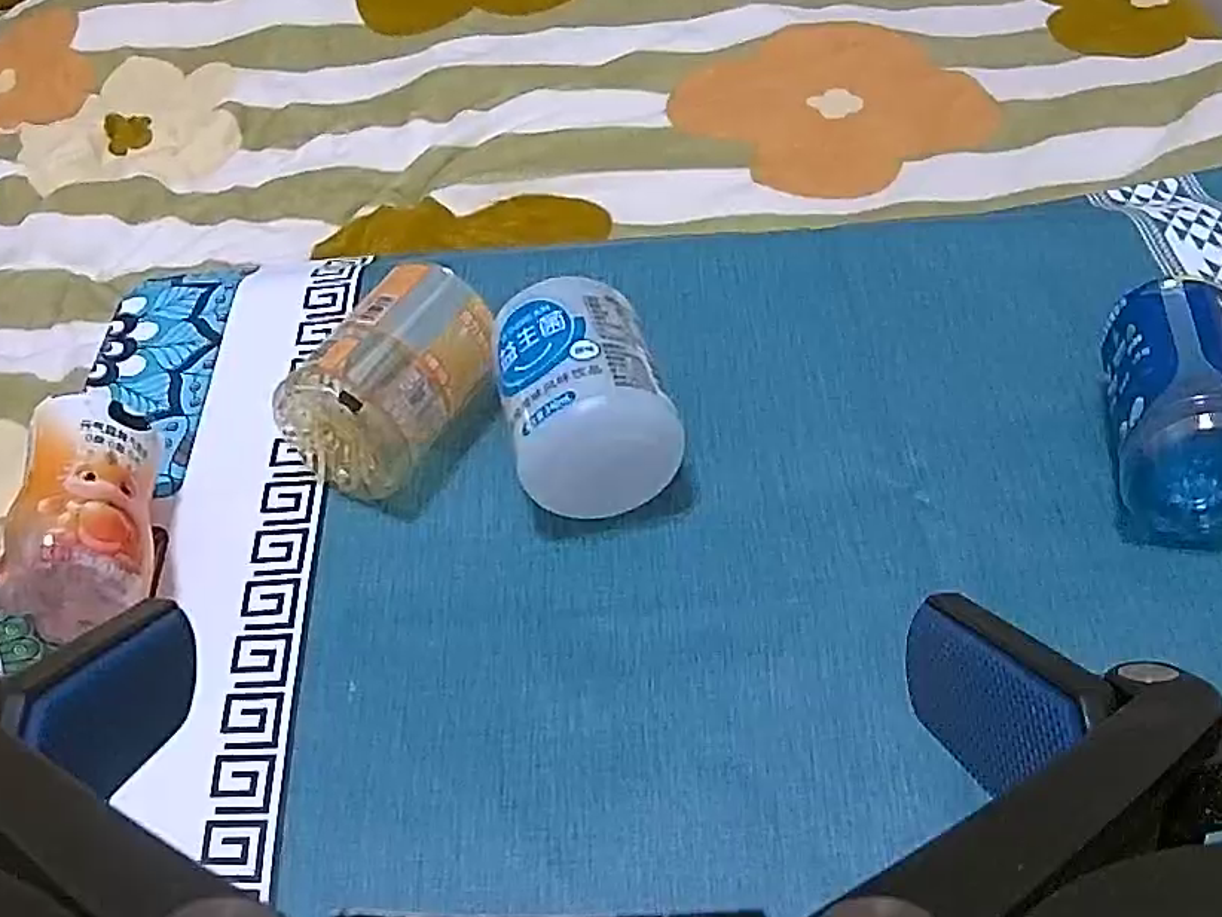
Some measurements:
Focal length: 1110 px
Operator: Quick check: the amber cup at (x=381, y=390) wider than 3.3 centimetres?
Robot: yep
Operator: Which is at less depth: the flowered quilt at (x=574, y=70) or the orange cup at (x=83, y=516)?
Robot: The orange cup is closer to the camera.
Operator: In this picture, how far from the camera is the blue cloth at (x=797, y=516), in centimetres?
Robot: Around 40.5 centimetres.
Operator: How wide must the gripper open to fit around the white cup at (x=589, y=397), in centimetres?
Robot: Around 5.7 centimetres across.
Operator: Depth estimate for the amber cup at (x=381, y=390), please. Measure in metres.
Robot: Around 0.403 metres.
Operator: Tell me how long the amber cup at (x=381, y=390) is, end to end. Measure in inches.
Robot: around 3.6 inches
